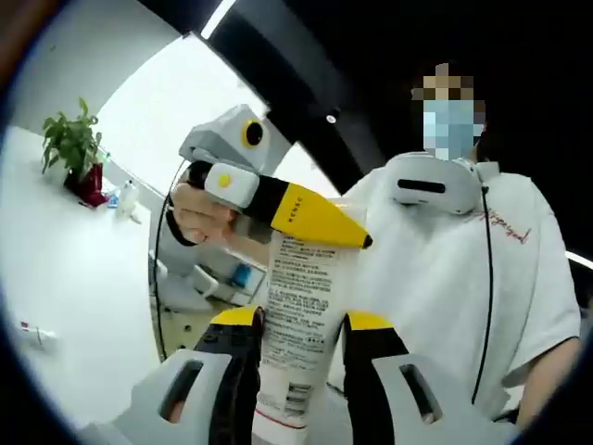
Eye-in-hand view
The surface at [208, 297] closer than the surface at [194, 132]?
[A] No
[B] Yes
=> A
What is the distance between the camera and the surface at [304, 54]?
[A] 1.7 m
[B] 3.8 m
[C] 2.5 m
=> A
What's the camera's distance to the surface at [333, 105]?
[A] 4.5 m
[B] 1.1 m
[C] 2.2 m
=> C
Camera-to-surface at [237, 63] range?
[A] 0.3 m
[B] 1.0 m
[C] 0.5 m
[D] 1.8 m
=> D
